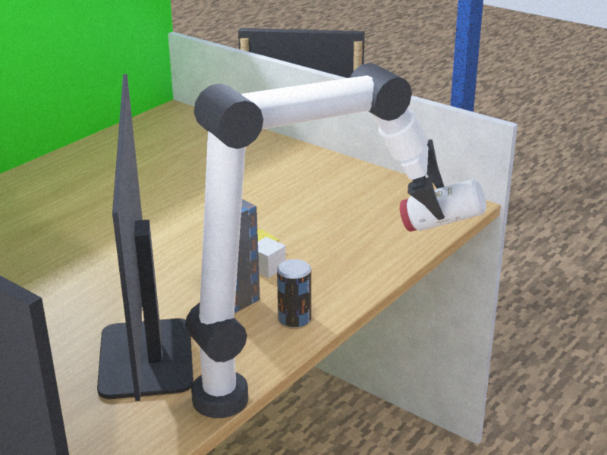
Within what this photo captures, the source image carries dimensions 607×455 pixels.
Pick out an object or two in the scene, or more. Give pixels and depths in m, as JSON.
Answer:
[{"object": "monitor", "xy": [138, 290], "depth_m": 1.627}, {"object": "jar", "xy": [450, 204], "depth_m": 1.713}]

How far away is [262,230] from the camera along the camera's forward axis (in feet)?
6.972

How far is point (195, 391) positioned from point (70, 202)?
842mm

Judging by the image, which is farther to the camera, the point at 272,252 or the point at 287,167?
the point at 287,167

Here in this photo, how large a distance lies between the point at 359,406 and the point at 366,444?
15.7 cm

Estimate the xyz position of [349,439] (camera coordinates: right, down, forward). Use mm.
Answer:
(129, 597, 2672)

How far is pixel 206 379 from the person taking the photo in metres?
1.614

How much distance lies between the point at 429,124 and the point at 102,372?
1033mm

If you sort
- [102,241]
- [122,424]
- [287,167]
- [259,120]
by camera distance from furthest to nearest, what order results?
1. [287,167]
2. [102,241]
3. [122,424]
4. [259,120]

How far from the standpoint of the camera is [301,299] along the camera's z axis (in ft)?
5.952

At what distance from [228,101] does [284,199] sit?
94.1cm

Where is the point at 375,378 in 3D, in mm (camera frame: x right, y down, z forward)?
(212, 445, 2805)

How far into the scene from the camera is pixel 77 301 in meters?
1.934

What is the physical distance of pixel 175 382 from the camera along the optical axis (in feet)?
5.551

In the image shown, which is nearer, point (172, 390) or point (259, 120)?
point (259, 120)

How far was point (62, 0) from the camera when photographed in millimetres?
2430

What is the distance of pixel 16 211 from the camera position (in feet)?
7.438

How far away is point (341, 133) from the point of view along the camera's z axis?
2502 millimetres
